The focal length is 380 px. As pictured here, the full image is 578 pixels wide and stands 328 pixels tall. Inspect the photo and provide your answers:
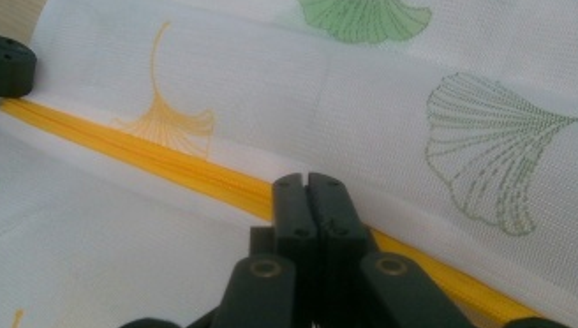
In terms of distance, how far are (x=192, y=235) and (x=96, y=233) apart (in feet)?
0.146

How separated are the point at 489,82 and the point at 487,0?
0.091 feet

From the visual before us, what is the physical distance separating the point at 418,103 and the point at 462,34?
2.6 cm

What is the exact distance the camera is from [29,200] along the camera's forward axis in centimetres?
16.0

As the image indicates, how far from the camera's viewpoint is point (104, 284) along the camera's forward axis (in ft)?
0.445

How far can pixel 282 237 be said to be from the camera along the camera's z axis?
0.077m

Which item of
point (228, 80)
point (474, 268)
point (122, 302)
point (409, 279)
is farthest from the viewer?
point (228, 80)

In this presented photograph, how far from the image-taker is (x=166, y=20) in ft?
0.553

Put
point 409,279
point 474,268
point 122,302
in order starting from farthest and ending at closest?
point 122,302 → point 474,268 → point 409,279

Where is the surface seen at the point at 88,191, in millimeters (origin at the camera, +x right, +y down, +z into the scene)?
(-87, 12, 161)

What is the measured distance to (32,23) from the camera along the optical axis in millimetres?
198

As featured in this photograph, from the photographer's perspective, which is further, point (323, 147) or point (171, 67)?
point (171, 67)

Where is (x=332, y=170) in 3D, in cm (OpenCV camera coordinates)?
(1.5, 0.2, 13.3)

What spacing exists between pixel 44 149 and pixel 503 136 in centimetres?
18.4

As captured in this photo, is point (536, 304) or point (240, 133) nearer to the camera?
point (536, 304)

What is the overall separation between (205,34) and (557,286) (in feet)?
0.491

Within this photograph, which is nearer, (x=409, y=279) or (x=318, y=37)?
(x=409, y=279)

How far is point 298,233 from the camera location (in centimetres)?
8.0

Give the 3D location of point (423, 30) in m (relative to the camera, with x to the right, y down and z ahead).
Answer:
(0.045, -0.045, 0.133)

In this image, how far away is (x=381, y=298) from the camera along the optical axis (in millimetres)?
62

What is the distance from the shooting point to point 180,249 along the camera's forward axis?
0.458ft

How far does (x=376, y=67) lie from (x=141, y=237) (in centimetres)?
10.8

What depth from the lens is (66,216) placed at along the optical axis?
157mm
